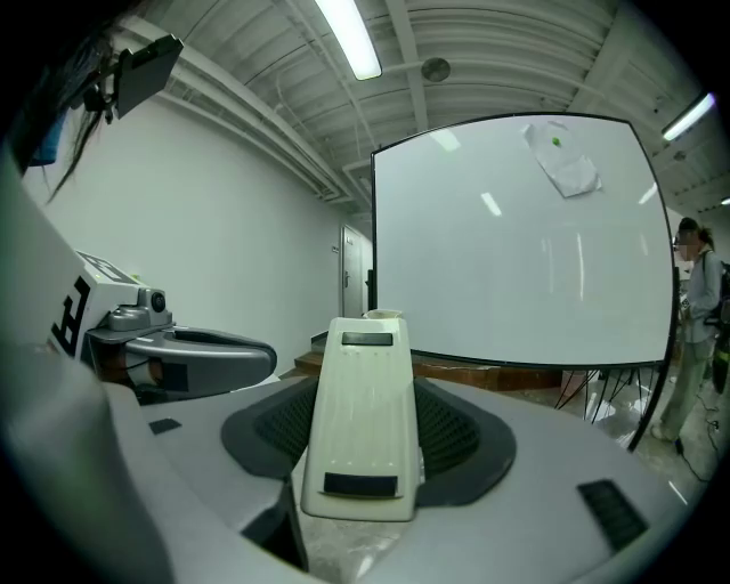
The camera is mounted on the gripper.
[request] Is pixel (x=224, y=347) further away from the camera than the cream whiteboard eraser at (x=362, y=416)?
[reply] Yep
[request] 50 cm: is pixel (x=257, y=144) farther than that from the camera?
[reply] Yep
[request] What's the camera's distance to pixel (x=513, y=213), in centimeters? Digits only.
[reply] 42.2
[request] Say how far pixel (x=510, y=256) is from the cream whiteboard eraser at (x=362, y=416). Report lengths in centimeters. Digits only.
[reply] 60.3
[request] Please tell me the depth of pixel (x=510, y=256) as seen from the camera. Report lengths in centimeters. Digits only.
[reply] 44.0
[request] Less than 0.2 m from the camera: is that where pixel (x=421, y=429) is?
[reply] Yep
